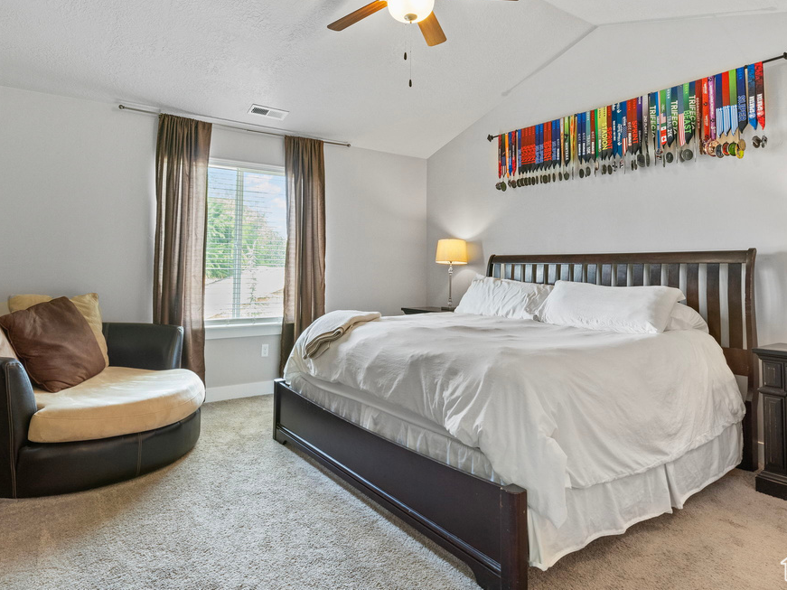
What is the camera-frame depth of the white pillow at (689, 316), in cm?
286.9
